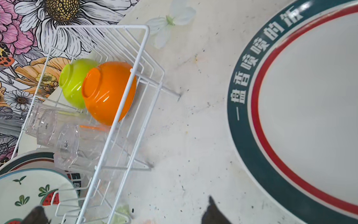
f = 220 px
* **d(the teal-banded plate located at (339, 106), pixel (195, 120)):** 0.14 m
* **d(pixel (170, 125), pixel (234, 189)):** 0.12 m
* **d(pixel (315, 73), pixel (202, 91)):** 0.12 m
